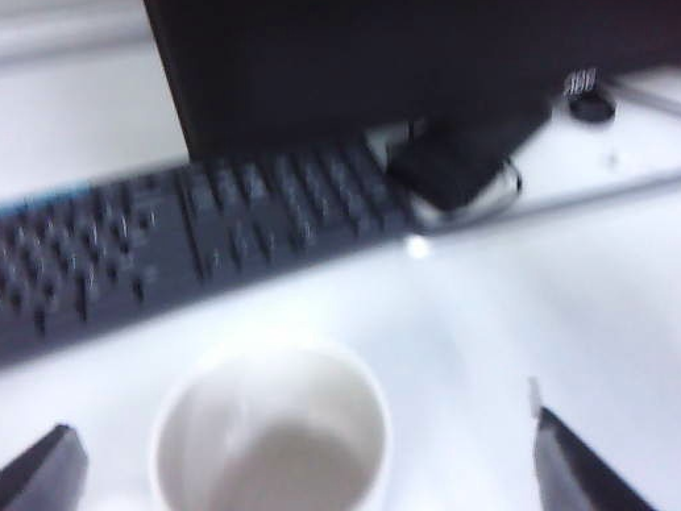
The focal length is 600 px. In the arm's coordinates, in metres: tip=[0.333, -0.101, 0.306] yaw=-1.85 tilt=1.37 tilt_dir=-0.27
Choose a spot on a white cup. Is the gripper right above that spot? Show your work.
White cup: pixel (270, 439)
Spot straight below the gripper: below the picture
Error right in the picture ≈ -0.038 m
Error up in the picture ≈ 0.091 m
Picture right, in the arm's axes = (cos(yaw), sin(yaw)) = (cos(-1.85), sin(-1.85)) = (-0.276, -0.961)
Picture up, in the arm's axes = (-sin(yaw), cos(yaw)) = (0.961, -0.276)
Move = error right × picture right + error up × picture up = -0.038 × (-0.276, -0.961) + 0.091 × (0.961, -0.276) = (0.098, 0.011) m
Goal = tip + move = (0.333, -0.101) + (0.098, 0.011) = (0.431, -0.090) m
Length of the move = √(0.098² + 0.011²) = 0.099 m
Lined up (within 0.02 m)? 0.099 ≥ 0.02, so no
